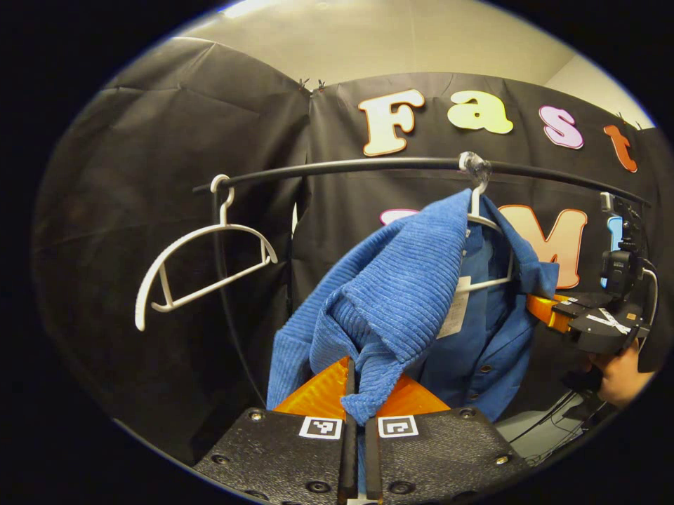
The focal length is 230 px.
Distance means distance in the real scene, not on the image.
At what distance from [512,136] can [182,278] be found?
1.016m

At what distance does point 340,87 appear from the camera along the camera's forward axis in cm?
77.0

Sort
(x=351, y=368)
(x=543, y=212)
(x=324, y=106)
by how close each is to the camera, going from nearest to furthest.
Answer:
(x=351, y=368) → (x=543, y=212) → (x=324, y=106)

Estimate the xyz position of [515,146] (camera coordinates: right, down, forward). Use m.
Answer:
(0.547, -0.391, 0.459)

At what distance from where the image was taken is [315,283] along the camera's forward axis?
81.3cm

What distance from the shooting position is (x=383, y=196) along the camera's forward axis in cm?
73.7

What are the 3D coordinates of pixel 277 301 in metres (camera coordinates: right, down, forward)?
(-0.226, 0.206, 0.805)

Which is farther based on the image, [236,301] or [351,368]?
[236,301]

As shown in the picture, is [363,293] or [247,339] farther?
[247,339]

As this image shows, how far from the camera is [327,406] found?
0.077 meters

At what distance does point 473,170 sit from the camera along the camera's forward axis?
8.23 inches

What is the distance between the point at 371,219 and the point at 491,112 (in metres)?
0.633

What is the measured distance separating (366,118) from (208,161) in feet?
2.037

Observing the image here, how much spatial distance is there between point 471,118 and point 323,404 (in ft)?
2.822

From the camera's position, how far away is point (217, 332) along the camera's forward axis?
0.540 meters

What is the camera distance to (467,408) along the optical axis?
0.056 meters

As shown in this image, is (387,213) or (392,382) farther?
(387,213)

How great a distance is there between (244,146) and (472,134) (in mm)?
707

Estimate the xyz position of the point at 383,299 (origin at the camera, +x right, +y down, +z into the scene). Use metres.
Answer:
(0.024, 0.029, 0.115)

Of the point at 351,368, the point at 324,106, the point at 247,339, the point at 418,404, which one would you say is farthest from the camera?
the point at 324,106

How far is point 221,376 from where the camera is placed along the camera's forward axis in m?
0.544

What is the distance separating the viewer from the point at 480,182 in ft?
0.719

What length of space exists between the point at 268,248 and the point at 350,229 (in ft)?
1.247
